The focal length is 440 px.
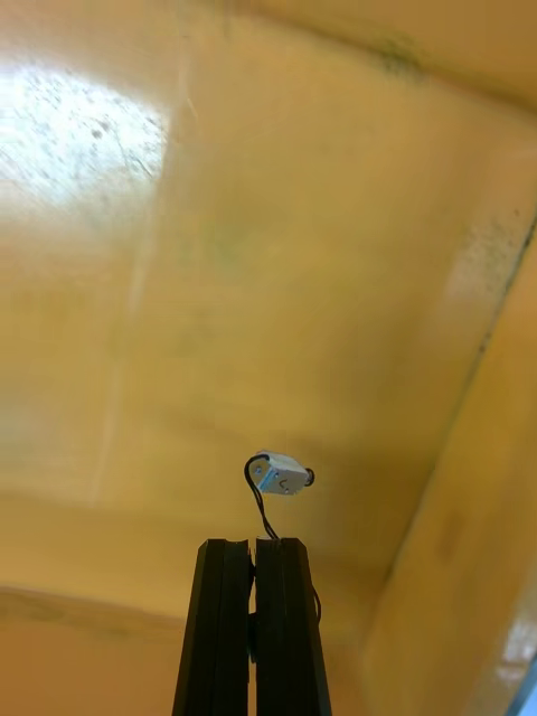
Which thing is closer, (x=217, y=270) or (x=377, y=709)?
(x=217, y=270)

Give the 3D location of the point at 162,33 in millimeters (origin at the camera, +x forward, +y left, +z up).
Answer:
(158, 35, 114)

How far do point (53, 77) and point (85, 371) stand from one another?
0.113 m

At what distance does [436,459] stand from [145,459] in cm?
13.5

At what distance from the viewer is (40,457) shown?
0.195 m

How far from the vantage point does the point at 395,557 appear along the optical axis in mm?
218

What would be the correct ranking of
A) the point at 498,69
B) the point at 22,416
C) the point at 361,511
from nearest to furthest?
the point at 498,69, the point at 22,416, the point at 361,511

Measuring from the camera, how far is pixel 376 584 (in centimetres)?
22.1

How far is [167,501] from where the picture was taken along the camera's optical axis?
0.669 feet

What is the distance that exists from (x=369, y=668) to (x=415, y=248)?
206mm

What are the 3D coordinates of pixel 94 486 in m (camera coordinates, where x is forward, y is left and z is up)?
(0.200, 0.075, -0.063)

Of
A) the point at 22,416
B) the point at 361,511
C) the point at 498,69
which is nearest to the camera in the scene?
the point at 498,69

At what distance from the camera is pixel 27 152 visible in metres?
0.165

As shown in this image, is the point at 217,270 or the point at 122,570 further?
the point at 122,570

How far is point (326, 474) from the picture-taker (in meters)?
0.205

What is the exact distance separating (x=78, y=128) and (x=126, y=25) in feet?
0.131

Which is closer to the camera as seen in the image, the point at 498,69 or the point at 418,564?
the point at 498,69

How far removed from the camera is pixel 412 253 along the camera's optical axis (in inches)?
7.18

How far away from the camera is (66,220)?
0.563 feet

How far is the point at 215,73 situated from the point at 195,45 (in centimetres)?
1.2

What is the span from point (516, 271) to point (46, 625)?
10.44 inches

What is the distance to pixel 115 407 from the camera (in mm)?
191

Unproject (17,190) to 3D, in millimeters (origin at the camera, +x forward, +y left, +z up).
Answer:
(168, 93, 60)
